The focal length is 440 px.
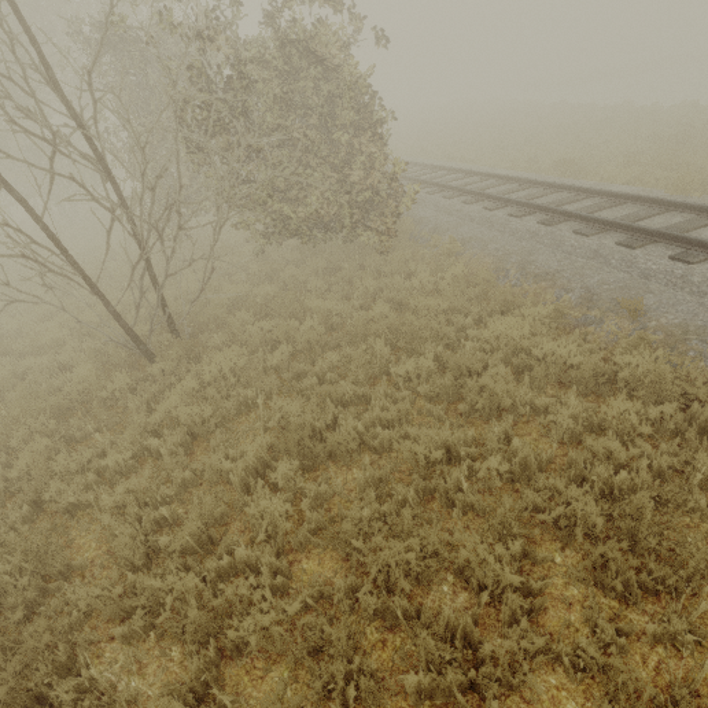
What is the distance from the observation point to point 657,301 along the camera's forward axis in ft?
20.8

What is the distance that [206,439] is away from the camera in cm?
616

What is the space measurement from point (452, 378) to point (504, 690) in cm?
330

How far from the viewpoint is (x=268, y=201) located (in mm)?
8080

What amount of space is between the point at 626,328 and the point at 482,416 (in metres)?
2.47

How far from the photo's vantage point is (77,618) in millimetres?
4041

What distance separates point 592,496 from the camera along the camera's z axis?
4.02 metres

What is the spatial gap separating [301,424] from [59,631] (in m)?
3.03

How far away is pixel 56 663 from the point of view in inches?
142

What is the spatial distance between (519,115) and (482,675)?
3344 cm

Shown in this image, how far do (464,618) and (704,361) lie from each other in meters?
4.29

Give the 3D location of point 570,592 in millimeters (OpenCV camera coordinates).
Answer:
(1773, 1951, 3764)

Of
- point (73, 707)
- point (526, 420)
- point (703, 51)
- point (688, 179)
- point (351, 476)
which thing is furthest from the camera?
point (703, 51)

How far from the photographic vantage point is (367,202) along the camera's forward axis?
9.73m

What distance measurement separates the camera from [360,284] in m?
8.84

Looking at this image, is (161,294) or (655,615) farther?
(161,294)

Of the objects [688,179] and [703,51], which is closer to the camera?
[688,179]

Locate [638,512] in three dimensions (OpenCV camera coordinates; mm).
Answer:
(2335, 1293, 3746)

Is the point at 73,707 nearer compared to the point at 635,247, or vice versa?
the point at 73,707

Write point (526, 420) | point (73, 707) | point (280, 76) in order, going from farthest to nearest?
point (280, 76) → point (526, 420) → point (73, 707)
